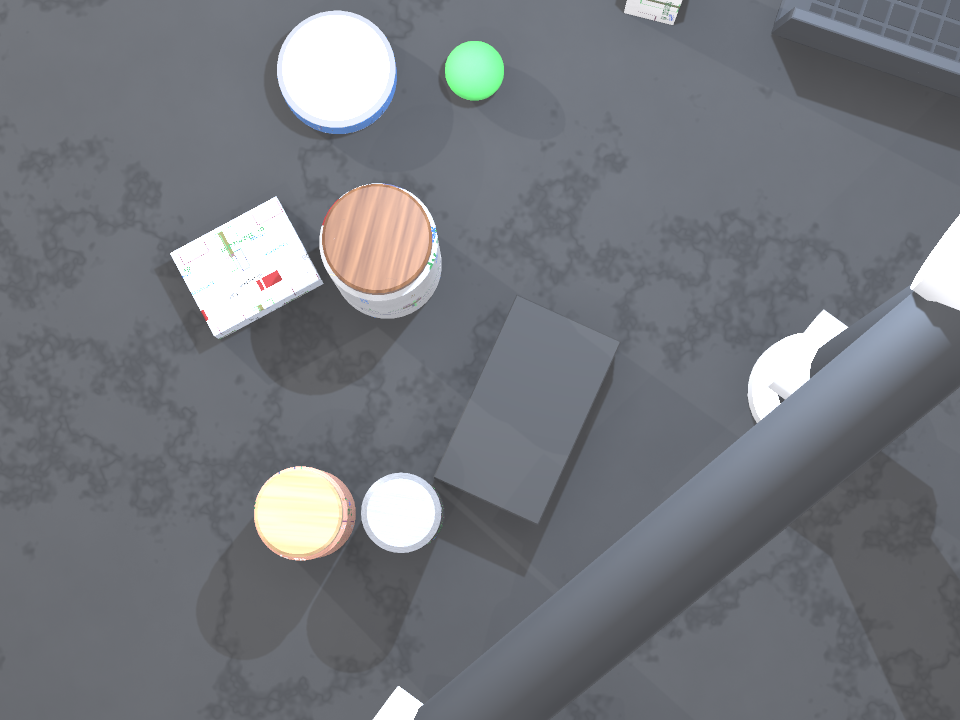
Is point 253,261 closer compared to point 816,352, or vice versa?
point 816,352

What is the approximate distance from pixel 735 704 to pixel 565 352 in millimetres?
284

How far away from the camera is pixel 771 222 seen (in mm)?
1583

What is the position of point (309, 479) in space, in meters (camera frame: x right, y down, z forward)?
(-0.114, 0.080, 1.454)

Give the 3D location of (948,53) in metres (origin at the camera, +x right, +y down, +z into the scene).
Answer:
(0.339, -0.222, 1.578)

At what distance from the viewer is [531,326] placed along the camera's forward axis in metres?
1.512

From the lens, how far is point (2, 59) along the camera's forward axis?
1.594 m

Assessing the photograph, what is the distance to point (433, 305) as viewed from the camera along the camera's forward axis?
1579 mm

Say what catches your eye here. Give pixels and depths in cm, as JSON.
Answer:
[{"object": "box", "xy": [246, 268], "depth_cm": 154.9}, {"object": "ball", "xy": [474, 70], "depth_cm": 154.9}]

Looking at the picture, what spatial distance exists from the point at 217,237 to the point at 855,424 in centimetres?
65.0

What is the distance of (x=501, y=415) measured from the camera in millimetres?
1507

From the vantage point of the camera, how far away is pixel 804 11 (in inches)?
55.00

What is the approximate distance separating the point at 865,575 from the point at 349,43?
1.743 feet

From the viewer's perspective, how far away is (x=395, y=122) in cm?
158.9

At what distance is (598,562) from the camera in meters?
1.099

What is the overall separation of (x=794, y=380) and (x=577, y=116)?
0.301 m

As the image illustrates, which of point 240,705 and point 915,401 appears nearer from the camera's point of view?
point 915,401
